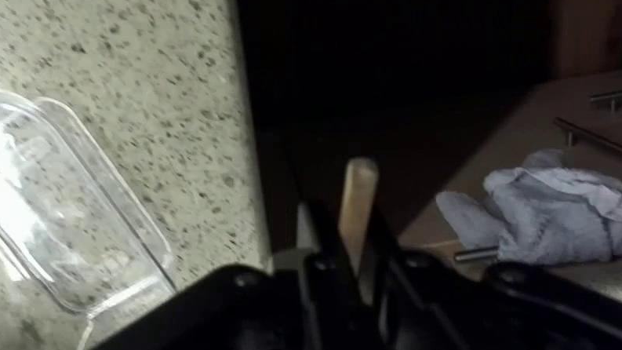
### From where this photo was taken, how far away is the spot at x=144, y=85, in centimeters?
36 cm

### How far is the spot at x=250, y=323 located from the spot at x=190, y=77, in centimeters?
27 cm

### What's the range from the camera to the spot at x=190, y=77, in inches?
14 in

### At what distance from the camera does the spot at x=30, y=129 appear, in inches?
14 in

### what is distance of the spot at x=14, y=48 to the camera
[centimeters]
34 cm

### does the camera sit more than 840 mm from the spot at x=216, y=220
no

